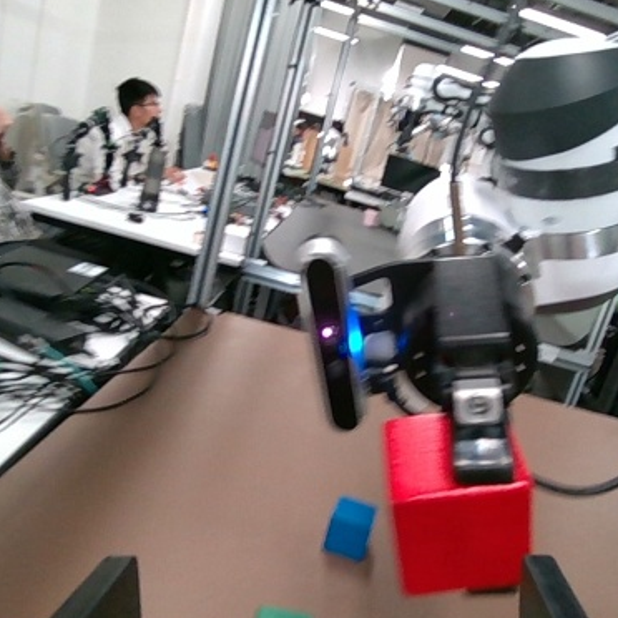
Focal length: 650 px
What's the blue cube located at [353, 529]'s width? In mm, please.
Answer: 51 millimetres
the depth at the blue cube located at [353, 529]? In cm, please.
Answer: 75.6 centimetres
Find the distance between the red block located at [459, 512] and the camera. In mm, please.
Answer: 323 millimetres
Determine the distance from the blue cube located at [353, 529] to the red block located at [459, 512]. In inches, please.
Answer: 18.2 inches
